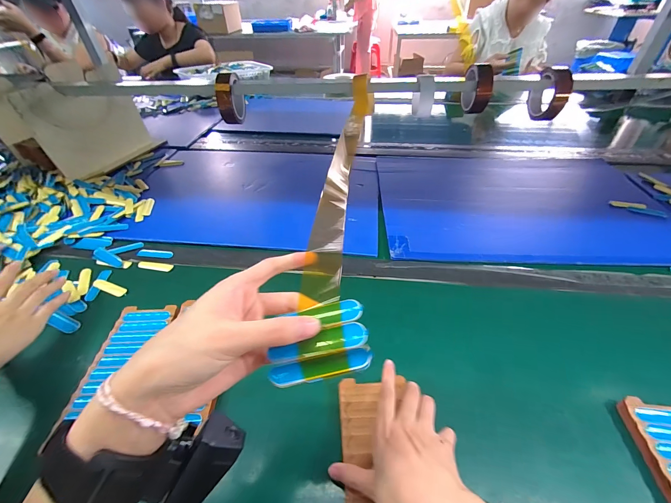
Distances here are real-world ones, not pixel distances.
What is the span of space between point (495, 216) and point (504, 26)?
1.452 m

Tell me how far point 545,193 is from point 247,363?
72.9cm

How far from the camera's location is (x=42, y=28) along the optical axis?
1.772 meters

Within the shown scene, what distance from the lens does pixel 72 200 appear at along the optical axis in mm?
654

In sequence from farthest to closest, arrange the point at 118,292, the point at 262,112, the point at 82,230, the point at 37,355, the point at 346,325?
the point at 262,112 → the point at 82,230 → the point at 118,292 → the point at 37,355 → the point at 346,325

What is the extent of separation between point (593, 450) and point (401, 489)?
0.222 m

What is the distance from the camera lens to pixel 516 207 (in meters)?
0.620

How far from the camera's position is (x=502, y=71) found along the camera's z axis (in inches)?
51.03

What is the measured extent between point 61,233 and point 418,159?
0.805 meters

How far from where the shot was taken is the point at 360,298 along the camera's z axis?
0.429 metres

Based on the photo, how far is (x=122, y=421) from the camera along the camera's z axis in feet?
0.488

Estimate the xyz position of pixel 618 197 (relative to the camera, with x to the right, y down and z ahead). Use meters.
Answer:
(0.601, -0.114, 0.622)

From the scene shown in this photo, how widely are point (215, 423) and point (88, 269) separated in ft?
1.483

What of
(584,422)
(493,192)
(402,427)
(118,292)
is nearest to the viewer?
(402,427)

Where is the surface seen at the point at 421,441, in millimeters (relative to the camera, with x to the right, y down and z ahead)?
(71, 157, 242)

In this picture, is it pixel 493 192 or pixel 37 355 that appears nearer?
pixel 37 355

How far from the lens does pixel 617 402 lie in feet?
1.055

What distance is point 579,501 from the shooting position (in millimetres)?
260

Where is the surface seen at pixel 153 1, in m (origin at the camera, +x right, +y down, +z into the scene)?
(-0.939, -1.289, 1.510)

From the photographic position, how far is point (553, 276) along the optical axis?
46.4 cm

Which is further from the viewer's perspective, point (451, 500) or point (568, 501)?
point (568, 501)

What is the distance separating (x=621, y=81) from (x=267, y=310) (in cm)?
161.2

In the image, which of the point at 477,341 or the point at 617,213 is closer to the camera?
the point at 477,341
